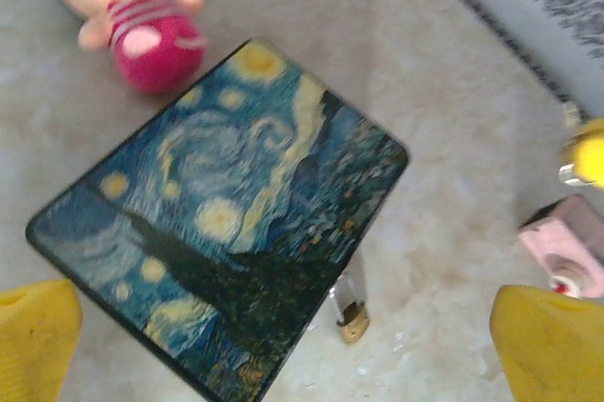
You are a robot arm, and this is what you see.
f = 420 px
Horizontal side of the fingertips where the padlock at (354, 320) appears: right
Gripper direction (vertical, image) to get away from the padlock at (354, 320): up.
